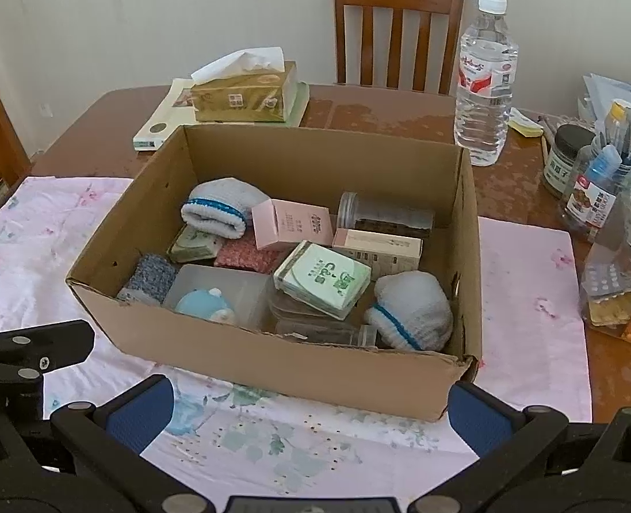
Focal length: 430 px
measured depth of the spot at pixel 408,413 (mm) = 301
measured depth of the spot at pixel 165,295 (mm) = 359
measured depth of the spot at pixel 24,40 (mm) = 1396
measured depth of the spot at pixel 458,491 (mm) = 58
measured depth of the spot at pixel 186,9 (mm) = 1246
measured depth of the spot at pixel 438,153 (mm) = 375
